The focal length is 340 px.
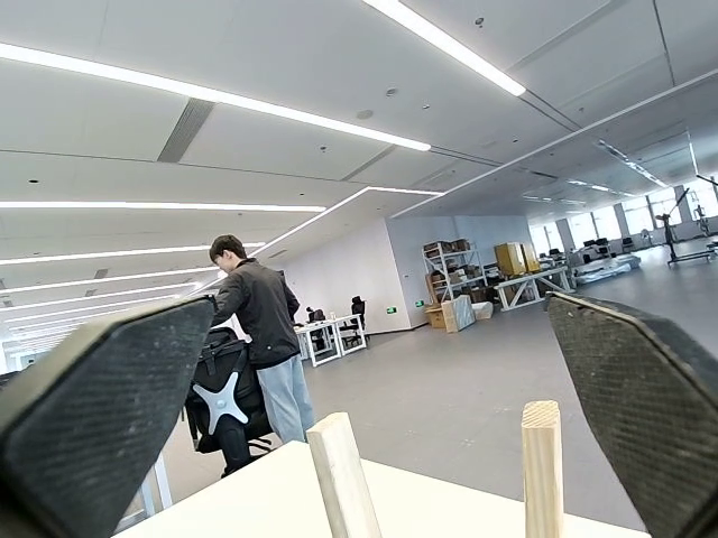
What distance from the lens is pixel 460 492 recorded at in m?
0.502

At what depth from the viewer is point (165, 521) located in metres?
0.629

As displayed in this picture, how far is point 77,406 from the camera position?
0.190 feet

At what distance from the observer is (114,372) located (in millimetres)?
64

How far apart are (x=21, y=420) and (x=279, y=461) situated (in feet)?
2.718

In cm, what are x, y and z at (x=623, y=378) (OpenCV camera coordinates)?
(4.7, 1.8, 6.5)

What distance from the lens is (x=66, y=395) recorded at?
0.184 ft

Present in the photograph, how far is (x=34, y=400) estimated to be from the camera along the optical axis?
53 millimetres

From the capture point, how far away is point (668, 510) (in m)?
0.058

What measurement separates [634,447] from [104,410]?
0.322ft

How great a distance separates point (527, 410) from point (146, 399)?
181 millimetres

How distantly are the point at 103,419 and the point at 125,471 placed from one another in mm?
13

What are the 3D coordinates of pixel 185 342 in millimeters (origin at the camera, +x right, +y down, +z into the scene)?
(-45, 14, 82)

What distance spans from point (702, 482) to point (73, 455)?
0.352 ft

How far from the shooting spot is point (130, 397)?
6.7cm

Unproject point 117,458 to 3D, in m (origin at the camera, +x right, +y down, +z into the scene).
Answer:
(-0.049, 0.033, 0.065)

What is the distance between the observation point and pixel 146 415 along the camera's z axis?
0.234 ft
